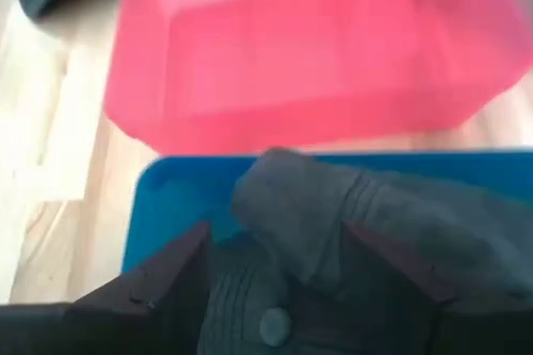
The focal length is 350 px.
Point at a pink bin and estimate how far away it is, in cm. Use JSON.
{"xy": [259, 65], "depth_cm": 29.7}
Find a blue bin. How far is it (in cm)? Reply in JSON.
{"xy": [186, 184], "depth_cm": 22.0}
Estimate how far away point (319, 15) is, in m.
0.307
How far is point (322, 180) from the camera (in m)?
0.148
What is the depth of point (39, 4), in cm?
35.4
